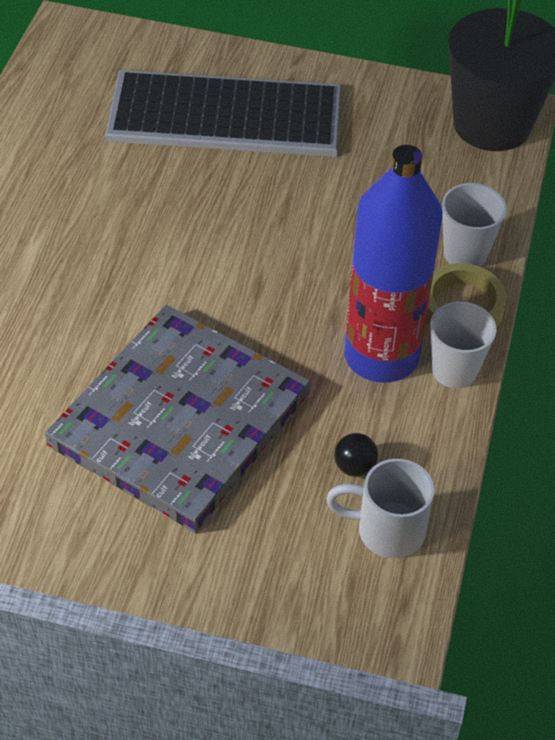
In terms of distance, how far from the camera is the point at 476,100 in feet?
5.908

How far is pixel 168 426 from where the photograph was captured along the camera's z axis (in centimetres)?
155.3

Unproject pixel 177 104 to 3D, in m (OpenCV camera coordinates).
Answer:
(-0.132, -0.350, 1.890)

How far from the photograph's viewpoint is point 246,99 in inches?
74.76

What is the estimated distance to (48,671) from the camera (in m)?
1.066

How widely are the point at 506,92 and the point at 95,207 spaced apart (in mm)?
530

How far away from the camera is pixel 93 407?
1.566 m

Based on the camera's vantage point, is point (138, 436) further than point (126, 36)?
No

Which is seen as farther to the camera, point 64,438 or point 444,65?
point 444,65

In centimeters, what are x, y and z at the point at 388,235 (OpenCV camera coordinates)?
(11.2, -13.6, 144.8)

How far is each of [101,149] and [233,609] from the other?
0.694 metres

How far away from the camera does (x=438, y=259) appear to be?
1.752 meters

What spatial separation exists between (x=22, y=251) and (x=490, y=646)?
0.952 meters

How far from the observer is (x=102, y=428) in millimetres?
1549

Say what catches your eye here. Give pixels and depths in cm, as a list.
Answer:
- cup [471,213]: 174.4 cm
- keyboard [225,113]: 188.0 cm

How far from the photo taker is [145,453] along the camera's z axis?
1530 mm

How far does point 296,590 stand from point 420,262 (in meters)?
0.360

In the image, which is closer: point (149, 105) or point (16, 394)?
point (16, 394)
